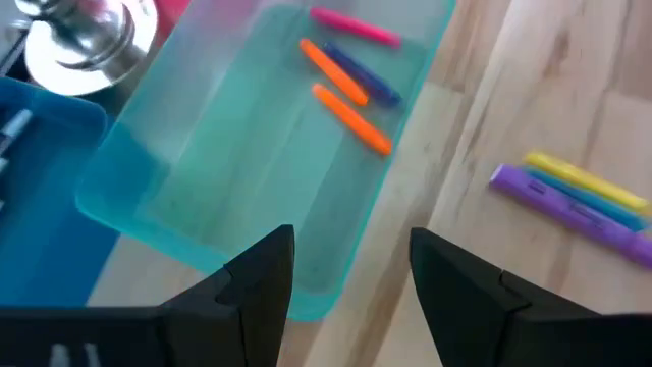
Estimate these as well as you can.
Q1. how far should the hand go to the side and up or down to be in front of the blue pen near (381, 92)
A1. right by 3 cm and up by 4 cm

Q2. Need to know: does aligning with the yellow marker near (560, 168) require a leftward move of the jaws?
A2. no

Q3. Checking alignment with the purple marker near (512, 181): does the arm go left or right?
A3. right

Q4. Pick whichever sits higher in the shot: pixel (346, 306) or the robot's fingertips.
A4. the robot's fingertips

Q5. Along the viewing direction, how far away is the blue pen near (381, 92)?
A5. approx. 27 cm

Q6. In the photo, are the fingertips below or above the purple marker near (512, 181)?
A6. below

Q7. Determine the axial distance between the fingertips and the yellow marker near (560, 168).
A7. approx. 13 cm

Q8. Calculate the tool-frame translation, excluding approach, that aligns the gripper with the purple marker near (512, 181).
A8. right by 12 cm and down by 2 cm

